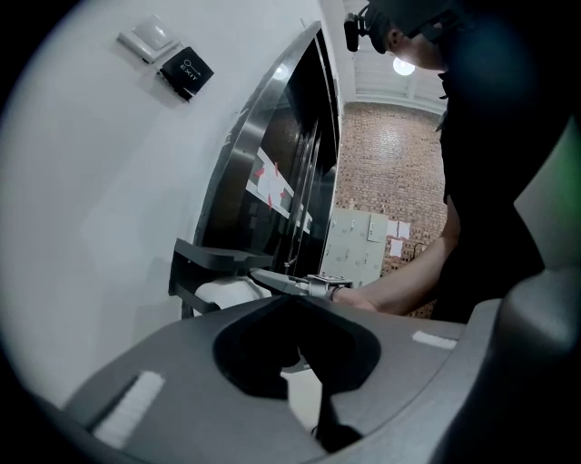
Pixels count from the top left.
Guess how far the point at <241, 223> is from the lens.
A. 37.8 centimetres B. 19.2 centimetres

A. 37.8 centimetres

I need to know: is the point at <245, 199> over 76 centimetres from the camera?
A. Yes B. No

B. No

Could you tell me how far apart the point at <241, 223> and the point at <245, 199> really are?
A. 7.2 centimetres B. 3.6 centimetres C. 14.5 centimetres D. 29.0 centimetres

A. 7.2 centimetres

